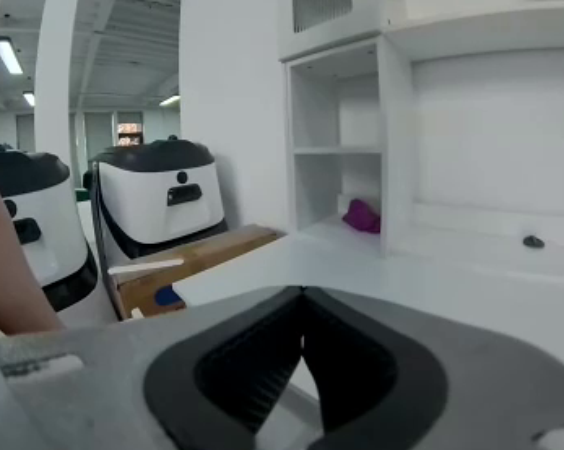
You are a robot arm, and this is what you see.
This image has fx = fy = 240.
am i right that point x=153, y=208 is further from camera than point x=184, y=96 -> no
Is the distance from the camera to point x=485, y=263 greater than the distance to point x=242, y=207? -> no
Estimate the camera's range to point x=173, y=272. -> 30.0 inches
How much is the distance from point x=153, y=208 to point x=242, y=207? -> 18.6 inches
